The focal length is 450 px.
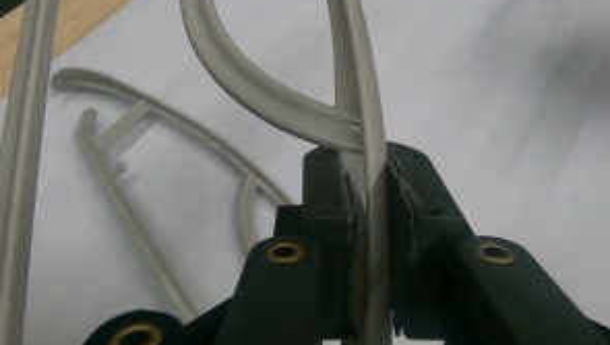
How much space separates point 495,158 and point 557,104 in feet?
0.293

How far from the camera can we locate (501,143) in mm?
366

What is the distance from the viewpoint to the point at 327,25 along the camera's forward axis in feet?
1.365

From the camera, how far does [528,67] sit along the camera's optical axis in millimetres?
405

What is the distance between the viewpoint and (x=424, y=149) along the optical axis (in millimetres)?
359

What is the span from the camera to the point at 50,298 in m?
0.295

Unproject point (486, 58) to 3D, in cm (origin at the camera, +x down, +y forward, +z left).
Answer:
(-10.6, 40.7, -17.0)

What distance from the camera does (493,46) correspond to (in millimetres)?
415

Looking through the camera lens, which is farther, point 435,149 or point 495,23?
point 495,23

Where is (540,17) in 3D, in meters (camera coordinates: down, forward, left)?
(-0.156, 0.435, -0.238)

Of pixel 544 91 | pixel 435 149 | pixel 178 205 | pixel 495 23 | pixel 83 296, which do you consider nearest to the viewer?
pixel 83 296

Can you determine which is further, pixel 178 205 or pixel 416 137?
pixel 416 137

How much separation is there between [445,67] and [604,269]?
0.206m

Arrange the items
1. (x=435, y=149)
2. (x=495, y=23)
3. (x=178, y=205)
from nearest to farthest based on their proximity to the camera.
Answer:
(x=178, y=205)
(x=435, y=149)
(x=495, y=23)

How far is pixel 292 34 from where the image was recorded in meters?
0.409

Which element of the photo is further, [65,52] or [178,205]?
[65,52]

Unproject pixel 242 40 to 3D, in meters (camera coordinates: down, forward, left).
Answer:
(-0.119, 0.402, 0.055)

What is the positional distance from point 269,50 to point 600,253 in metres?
0.311

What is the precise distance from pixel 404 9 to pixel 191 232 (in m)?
0.291

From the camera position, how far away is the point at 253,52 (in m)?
0.397

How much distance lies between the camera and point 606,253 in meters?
0.326

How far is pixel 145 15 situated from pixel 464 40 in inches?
11.75

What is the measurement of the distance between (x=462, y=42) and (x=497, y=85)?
56 millimetres
